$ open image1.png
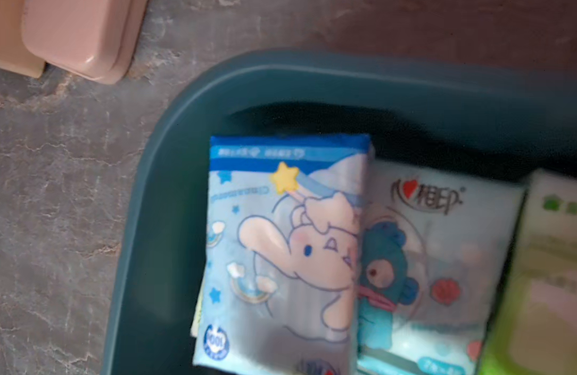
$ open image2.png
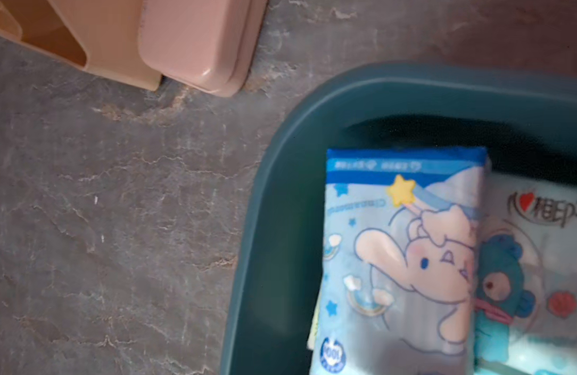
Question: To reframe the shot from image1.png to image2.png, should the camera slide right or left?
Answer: left

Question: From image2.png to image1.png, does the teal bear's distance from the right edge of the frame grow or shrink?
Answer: grow

